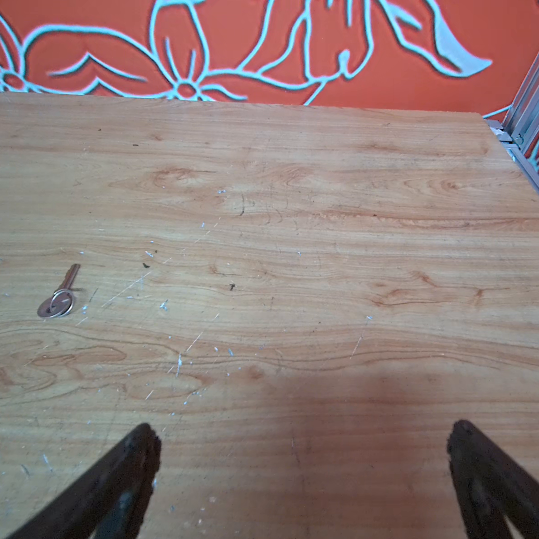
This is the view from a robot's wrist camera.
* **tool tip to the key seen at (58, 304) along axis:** 113 mm
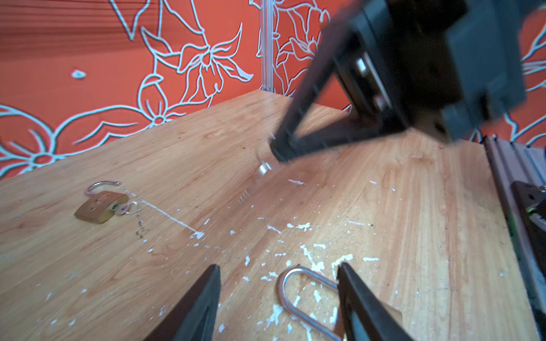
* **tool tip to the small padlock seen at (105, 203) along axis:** 166 mm
